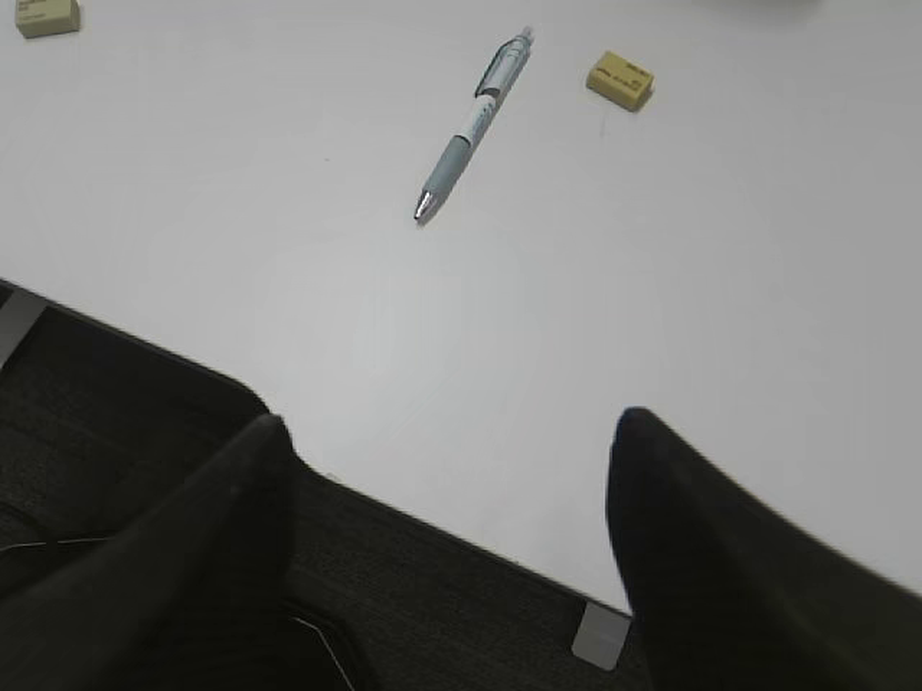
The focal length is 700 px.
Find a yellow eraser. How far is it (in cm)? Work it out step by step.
Position in the image: (615, 78)
Edge pixels: (594, 66), (647, 96)
Apparent span = sqrt((647 - 594)^2 + (96 - 66)^2) = 61 px
Actual span ≈ 3.4 cm
Distance = focal length * actual span / apparent span = 700 * 3.4 / 61 = 39.0 cm
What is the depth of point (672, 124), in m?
0.397
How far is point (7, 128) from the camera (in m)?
0.383
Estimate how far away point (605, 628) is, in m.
0.923
